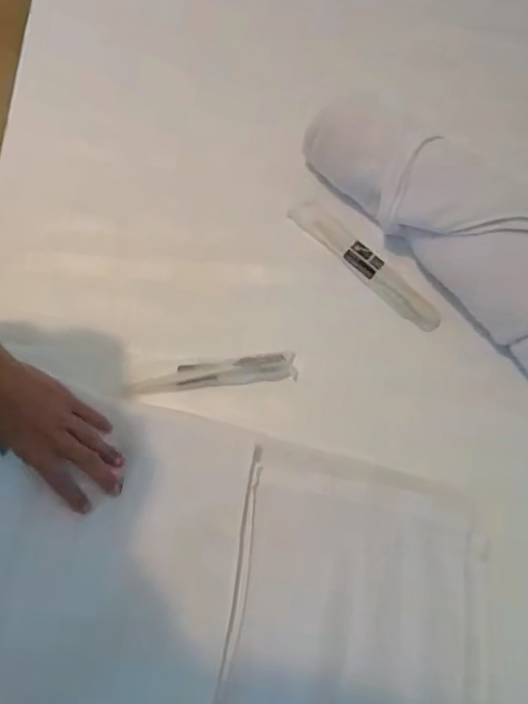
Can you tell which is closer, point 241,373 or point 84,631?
point 84,631

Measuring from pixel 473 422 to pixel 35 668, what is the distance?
0.440m

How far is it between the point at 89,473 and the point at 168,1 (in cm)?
64.7

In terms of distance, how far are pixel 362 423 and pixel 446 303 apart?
15.5cm

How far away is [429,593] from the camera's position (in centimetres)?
47.6

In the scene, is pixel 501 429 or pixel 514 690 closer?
pixel 514 690

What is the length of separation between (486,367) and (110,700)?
1.471 ft

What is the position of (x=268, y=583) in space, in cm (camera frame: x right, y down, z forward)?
(0.2, 19.9, 48.3)

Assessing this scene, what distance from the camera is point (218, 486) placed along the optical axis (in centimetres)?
50.2

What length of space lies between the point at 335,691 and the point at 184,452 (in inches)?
8.96

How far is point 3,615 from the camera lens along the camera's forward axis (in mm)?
443

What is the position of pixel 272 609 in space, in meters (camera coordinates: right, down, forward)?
(0.006, 0.219, 0.477)

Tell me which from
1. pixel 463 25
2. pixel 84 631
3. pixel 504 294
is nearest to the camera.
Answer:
pixel 84 631

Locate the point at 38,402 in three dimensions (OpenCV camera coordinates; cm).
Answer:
(-18.6, 4.1, 43.5)

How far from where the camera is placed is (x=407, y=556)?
484 millimetres

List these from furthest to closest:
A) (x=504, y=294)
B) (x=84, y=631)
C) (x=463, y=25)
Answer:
(x=463, y=25), (x=504, y=294), (x=84, y=631)

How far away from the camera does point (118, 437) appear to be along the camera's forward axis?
20.06 inches

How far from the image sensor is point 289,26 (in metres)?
0.713

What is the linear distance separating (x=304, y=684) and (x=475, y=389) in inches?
12.09

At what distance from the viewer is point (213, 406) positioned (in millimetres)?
519

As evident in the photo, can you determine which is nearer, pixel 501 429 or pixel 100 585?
pixel 100 585

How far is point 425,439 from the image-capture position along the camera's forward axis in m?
0.533

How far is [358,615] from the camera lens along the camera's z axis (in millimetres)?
477
